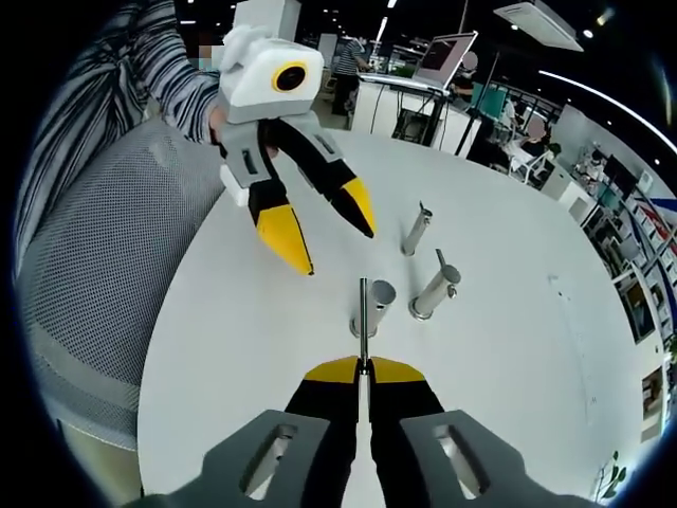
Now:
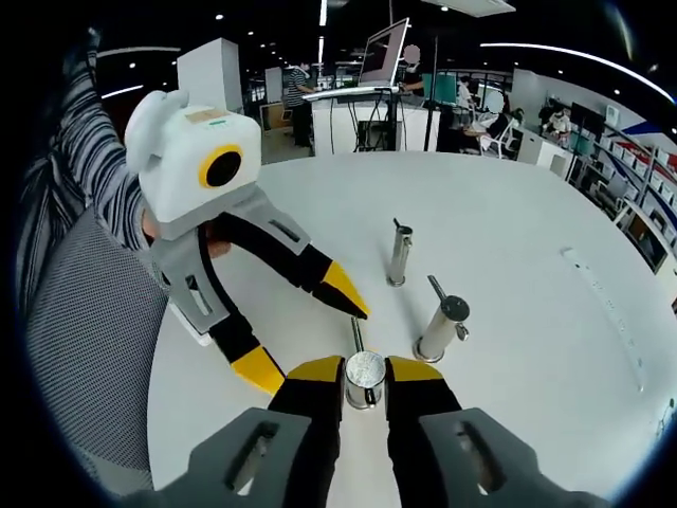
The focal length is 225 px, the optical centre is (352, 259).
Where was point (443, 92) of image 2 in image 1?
[490, 104]
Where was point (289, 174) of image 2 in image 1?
hidden
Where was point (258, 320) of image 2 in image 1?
hidden
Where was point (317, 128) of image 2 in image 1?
[360, 104]
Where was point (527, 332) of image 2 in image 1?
[501, 326]
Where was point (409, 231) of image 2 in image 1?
[430, 214]
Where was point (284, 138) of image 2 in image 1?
[323, 103]
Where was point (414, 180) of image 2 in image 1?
[440, 177]
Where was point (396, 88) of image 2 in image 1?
[447, 92]
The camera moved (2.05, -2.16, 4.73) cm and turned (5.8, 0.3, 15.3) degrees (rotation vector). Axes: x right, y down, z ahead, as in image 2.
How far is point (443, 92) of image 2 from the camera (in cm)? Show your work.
In image 1: (490, 104)
Lens distortion: too large to triangulate
Depth by eye ≈ 127.2 cm
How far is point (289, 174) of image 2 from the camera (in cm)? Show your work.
In image 1: hidden, so can't triangulate
Depth by eye ≈ 43.4 cm
